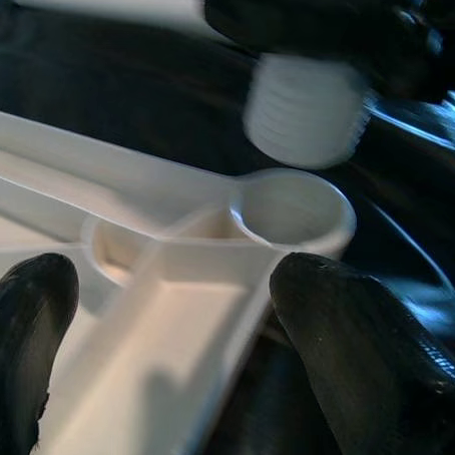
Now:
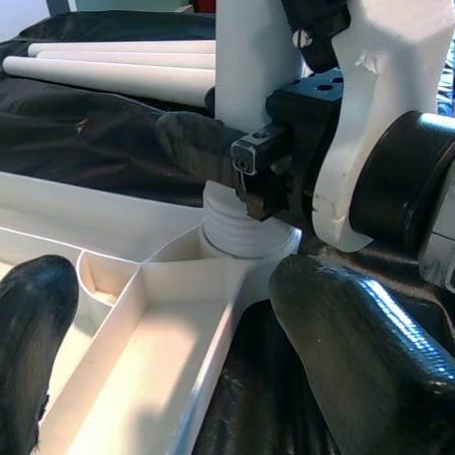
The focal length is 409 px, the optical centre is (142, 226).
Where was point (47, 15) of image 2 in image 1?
out of view
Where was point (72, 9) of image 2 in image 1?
out of view
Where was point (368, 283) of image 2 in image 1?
on the gripper
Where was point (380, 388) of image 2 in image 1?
on the gripper
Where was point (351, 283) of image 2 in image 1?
on the gripper
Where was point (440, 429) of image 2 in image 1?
on the gripper
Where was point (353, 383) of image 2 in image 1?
on the gripper
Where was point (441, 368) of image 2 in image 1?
on the gripper
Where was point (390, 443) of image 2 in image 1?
on the gripper
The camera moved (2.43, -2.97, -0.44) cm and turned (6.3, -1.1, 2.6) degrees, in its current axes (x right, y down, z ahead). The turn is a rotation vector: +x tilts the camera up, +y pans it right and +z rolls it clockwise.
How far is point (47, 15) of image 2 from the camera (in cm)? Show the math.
In image 1: out of view, so can't triangulate
Depth by eye ≈ 83.1 cm
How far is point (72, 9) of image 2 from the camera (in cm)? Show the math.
In image 1: out of view, so can't triangulate
Depth by eye ≈ 88.0 cm
